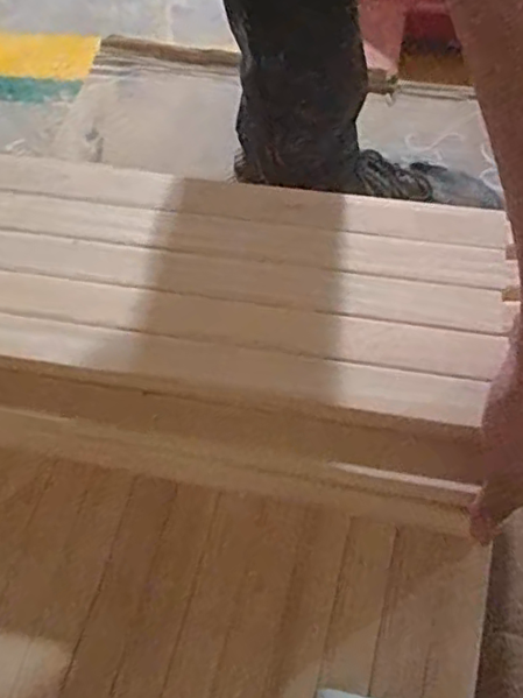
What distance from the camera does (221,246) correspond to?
0.437 metres

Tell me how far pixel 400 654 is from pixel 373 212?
0.890ft

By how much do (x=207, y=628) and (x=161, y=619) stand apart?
3.1 centimetres

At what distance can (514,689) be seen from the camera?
1.586 ft

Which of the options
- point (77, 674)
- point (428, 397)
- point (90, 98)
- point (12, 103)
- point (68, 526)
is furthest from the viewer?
point (12, 103)

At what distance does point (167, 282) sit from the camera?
426 mm

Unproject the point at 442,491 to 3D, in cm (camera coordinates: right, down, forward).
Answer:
(9.9, 7.8, 37.5)

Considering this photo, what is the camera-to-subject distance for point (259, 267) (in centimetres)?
42.6

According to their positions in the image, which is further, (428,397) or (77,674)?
(77,674)

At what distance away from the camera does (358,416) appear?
15.12 inches

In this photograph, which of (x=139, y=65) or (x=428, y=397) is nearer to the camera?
(x=428, y=397)

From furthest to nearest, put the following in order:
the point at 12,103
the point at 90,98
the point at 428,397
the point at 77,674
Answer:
the point at 12,103 > the point at 90,98 > the point at 77,674 > the point at 428,397

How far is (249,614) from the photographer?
1.391ft

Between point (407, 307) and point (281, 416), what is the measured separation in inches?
3.86

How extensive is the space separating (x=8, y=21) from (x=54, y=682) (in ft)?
3.535

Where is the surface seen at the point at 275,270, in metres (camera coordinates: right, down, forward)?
(0.009, -0.047, 0.423)

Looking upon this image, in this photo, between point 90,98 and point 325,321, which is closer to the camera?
point 325,321

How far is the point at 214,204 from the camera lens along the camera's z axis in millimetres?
453

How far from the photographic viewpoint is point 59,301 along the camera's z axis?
0.430 m

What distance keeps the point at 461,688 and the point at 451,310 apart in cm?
22.1

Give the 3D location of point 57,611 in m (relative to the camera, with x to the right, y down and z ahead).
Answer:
(-0.131, 0.168, 0.437)

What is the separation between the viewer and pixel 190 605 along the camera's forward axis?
1.415 feet

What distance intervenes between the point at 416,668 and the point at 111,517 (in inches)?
8.50
